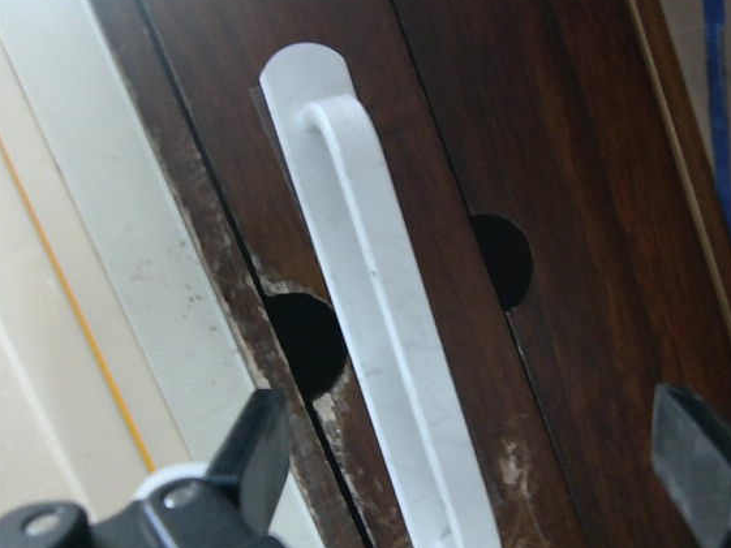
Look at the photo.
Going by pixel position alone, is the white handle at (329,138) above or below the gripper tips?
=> above
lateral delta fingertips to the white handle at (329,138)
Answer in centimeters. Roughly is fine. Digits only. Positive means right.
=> -4
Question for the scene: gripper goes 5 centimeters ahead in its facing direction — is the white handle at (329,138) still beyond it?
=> no
